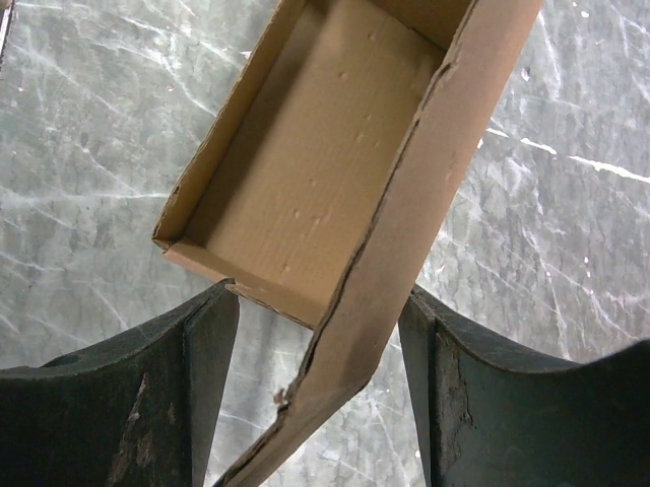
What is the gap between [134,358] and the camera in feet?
0.266

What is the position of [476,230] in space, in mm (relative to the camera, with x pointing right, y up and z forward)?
(93, 6, 256)

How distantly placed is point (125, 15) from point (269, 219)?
0.399 feet

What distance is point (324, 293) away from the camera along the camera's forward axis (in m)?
0.221

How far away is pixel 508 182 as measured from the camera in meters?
0.262

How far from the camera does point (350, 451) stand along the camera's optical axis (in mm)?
234

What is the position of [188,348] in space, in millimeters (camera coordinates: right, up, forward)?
(-36, -27, 100)

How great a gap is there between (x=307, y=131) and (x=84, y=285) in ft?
0.445

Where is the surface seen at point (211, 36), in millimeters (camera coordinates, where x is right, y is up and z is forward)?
(-63, 106, 205)

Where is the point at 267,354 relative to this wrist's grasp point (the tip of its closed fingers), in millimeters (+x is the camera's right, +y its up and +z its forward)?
(-32, -46, 69)

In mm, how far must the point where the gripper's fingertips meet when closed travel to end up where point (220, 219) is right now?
83

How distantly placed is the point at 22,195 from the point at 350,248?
0.528 feet

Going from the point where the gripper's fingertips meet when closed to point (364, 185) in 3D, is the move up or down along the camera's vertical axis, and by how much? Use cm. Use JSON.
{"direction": "up", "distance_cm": 4.8}

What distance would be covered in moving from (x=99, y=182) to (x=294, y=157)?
0.097 meters

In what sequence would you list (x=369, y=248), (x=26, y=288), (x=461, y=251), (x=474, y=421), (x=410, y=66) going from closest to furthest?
1. (x=474, y=421)
2. (x=369, y=248)
3. (x=26, y=288)
4. (x=410, y=66)
5. (x=461, y=251)

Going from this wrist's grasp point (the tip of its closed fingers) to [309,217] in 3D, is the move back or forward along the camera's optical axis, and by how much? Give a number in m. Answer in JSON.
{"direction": "forward", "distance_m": 0.069}

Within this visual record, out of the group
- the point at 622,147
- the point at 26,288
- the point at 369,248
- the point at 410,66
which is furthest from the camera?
the point at 622,147

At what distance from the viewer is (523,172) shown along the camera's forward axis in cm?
26.5

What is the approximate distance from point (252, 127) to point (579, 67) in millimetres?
234

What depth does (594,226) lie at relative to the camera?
285 millimetres

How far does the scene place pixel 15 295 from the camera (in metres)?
0.183

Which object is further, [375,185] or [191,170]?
[375,185]

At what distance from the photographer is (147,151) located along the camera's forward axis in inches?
7.79

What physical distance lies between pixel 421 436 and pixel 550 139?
23.7cm

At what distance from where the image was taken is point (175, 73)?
20.1cm

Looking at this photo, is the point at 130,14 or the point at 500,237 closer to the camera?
the point at 130,14
